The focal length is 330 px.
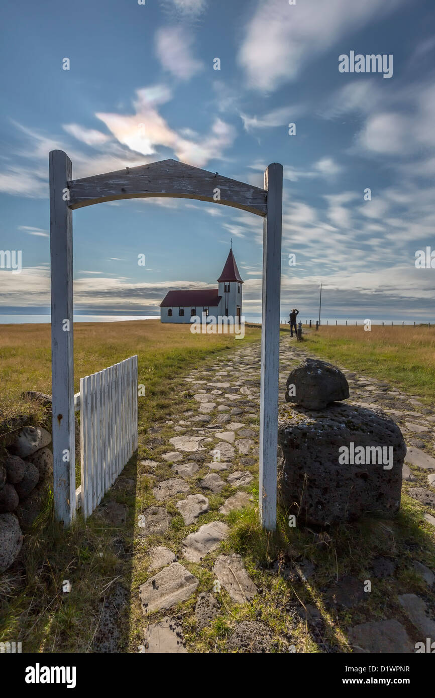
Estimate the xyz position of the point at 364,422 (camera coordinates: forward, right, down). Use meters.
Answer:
(3.19, 1.41, 0.71)

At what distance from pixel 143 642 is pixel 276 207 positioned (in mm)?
3367

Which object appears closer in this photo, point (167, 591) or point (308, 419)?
point (167, 591)

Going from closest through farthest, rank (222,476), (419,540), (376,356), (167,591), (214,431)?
1. (167,591)
2. (419,540)
3. (222,476)
4. (214,431)
5. (376,356)

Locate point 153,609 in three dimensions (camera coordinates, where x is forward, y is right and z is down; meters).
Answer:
(2.36, -0.46, 1.85)

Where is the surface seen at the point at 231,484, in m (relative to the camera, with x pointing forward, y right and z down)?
(4.04, 0.17, 1.66)

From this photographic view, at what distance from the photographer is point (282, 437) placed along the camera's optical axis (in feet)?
10.4

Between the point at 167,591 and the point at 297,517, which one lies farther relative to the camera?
the point at 297,517

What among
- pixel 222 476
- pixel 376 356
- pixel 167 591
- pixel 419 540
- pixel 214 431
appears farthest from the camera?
pixel 376 356

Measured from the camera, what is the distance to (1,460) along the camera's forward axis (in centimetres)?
266

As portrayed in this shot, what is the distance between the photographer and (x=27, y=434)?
3.00 metres

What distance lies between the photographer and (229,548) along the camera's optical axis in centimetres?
296

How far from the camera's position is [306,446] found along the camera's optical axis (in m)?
3.04

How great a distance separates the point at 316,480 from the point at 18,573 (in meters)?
2.49

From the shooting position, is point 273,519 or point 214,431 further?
point 214,431

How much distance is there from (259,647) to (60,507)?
6.34 feet

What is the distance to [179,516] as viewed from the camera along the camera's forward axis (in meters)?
3.43

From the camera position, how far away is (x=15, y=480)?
273cm

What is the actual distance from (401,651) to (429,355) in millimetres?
13432

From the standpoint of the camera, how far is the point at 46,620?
2.20 metres

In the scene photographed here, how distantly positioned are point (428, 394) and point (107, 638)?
876 centimetres

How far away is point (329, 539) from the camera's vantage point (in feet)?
9.37
